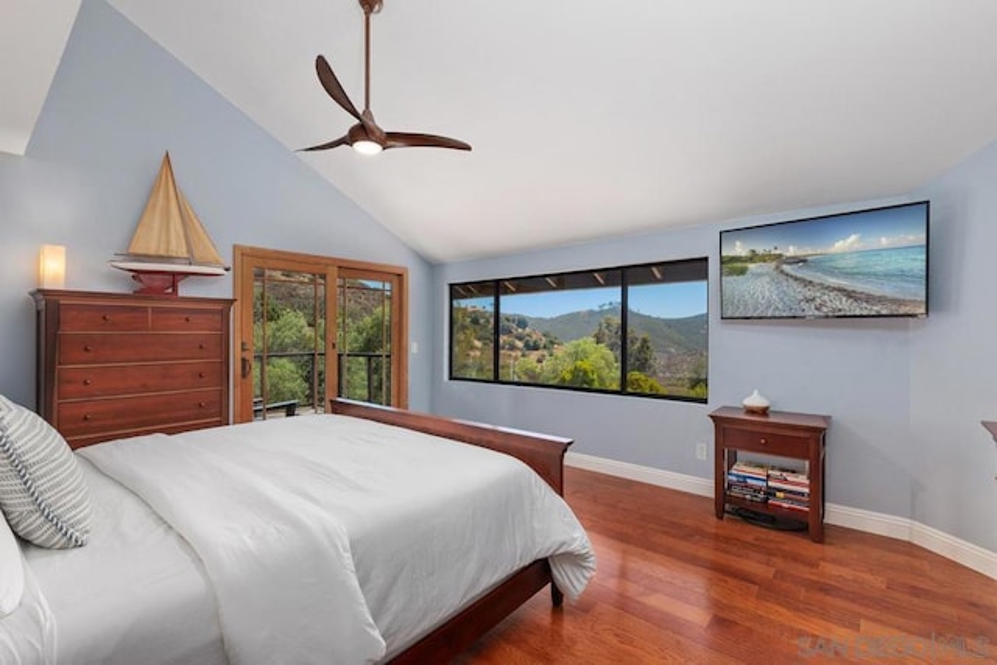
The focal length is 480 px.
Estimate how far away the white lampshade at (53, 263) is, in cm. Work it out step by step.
Endpoints: (52, 244), (51, 288)
Real size: about 26.8 cm
Apparent size = sqrt((52 - 51)^2 + (288 - 244)^2) = 44 px
Depth = focal length * real size / apparent size = 480 * 26.8 / 44 = 292.4 cm
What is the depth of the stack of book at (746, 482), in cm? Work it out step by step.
Endpoints: (726, 476), (771, 476)
Real size: about 28.8 cm
Apparent size = 771 - 726 = 45 px
Depth = focal length * real size / apparent size = 480 * 28.8 / 45 = 307.2 cm
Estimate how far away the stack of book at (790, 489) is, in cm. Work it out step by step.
Endpoints: (766, 489), (809, 489)
Real size: about 26.6 cm
Apparent size = 809 - 766 = 43 px
Depth = focal length * real size / apparent size = 480 * 26.6 / 43 = 296.9 cm
